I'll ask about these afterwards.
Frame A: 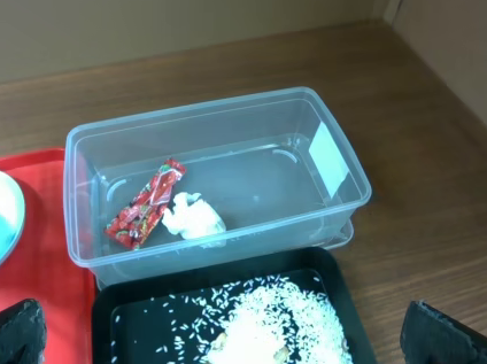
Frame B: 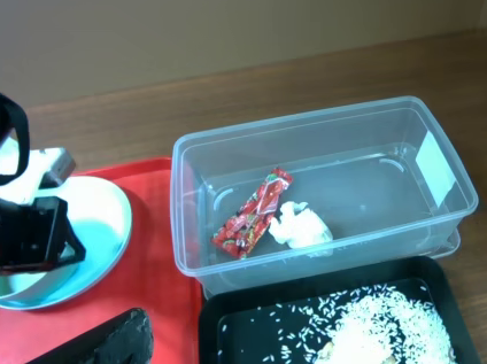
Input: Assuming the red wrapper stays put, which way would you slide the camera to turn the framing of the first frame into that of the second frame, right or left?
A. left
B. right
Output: A.
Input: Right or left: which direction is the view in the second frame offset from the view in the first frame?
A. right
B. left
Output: B.
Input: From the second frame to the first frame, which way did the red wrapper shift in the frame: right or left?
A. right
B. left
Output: B.
